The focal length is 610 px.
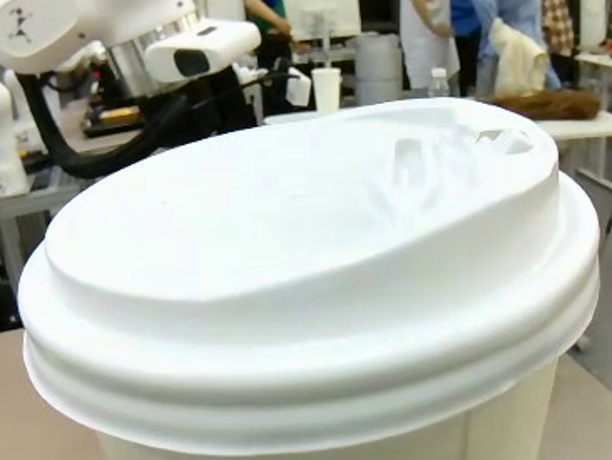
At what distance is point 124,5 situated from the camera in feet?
1.48

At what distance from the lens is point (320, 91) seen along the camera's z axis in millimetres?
1978

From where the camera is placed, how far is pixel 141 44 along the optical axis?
0.48 m

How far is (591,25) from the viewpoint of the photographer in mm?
5365

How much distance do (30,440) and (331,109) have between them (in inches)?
62.21

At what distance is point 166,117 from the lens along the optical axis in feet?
1.55

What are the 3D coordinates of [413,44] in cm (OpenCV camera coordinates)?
(55.6, -97.1, 305.1)

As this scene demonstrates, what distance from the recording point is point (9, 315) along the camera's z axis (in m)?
2.30

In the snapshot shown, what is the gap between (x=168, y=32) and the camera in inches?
18.88

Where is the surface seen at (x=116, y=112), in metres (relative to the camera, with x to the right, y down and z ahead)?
(-0.695, -0.438, 2.152)

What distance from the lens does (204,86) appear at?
51.4 cm

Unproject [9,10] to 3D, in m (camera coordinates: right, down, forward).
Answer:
(-0.225, -0.171, 0.409)

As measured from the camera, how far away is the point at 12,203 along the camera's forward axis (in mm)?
1954
